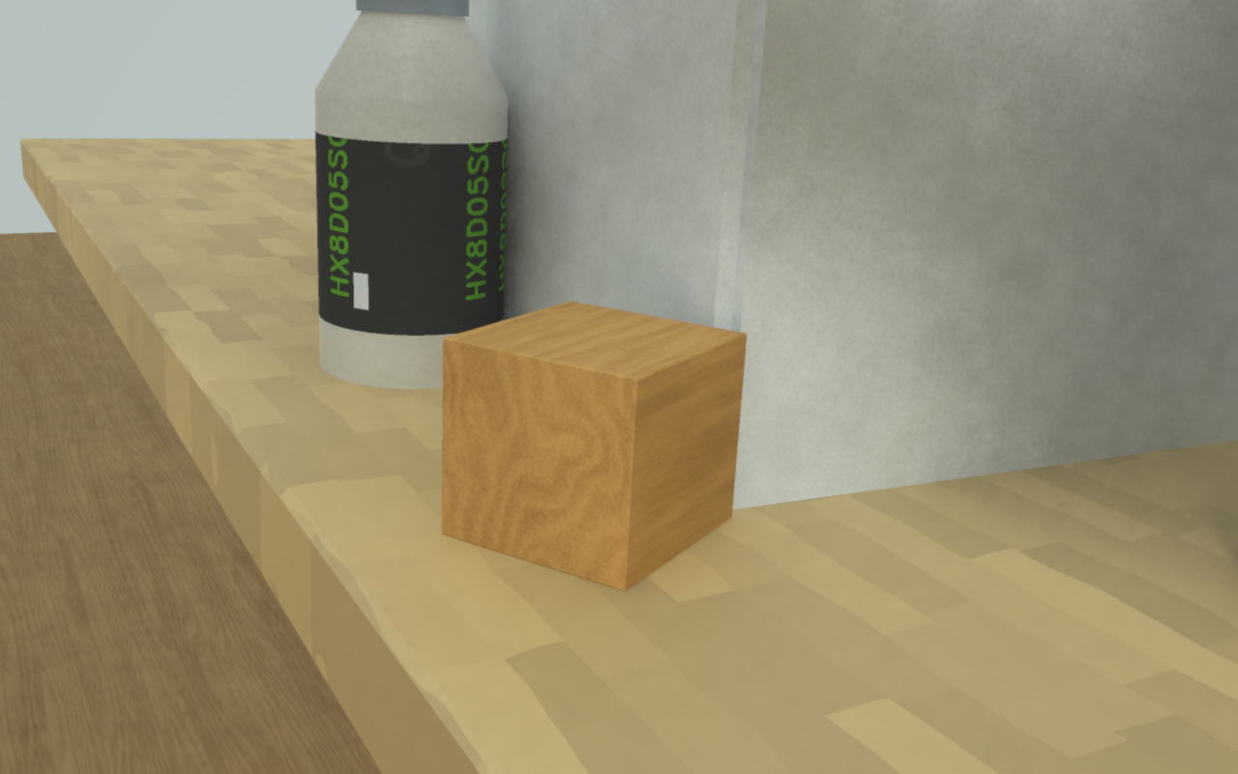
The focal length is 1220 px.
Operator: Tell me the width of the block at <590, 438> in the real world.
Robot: 6.0 cm
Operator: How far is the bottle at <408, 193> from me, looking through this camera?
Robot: 31.7 cm
